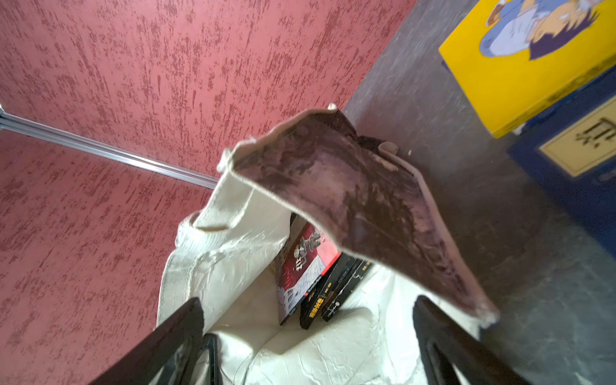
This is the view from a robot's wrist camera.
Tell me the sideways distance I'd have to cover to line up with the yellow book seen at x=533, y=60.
Close to 19.1 cm right.
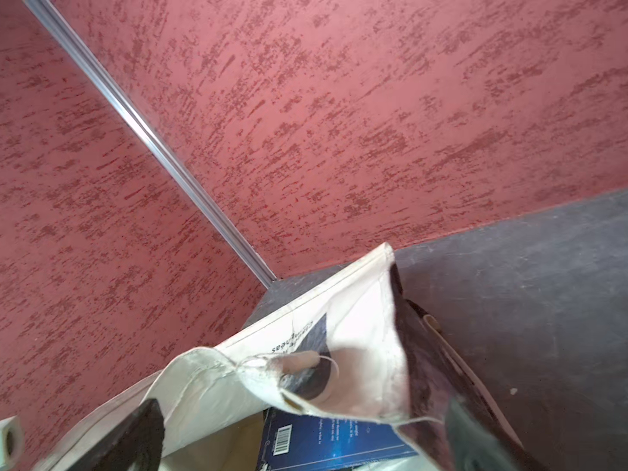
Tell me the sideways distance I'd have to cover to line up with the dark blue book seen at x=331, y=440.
Close to 3.2 cm right.
